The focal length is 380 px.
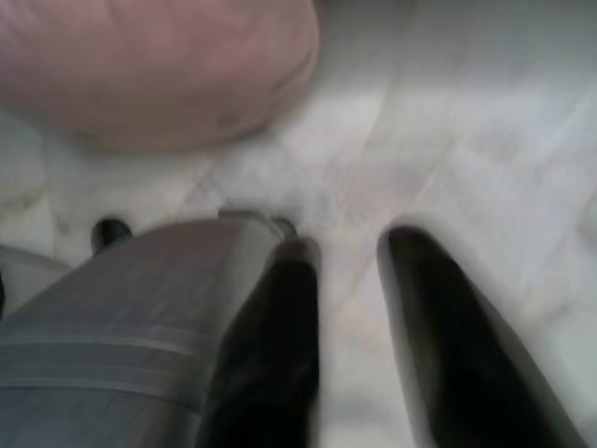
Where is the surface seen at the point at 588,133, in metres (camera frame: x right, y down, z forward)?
(0.474, -0.141, 0.613)

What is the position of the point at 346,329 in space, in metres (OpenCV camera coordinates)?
(0.081, 0.183, 0.633)

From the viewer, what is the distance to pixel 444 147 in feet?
2.02

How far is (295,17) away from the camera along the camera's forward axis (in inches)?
14.80

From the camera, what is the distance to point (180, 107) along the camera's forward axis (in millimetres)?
420

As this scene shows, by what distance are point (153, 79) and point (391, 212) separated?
40.8cm

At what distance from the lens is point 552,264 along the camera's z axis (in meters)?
0.63

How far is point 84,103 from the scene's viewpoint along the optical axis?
0.39 m

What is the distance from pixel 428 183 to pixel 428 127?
9.1cm

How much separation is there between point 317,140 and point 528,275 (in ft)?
1.37

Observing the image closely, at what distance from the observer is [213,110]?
1.462ft

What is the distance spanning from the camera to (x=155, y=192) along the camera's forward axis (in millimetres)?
624

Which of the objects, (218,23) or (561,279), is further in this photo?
(561,279)

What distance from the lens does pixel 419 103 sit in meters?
0.61

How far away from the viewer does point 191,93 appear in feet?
1.31

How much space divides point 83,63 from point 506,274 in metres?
0.66

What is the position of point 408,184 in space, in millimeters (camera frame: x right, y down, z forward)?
(180, -58, 618)

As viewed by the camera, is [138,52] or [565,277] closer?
[138,52]

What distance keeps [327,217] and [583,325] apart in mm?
470

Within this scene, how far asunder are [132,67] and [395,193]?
1.389 ft

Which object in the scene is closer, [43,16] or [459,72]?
[43,16]
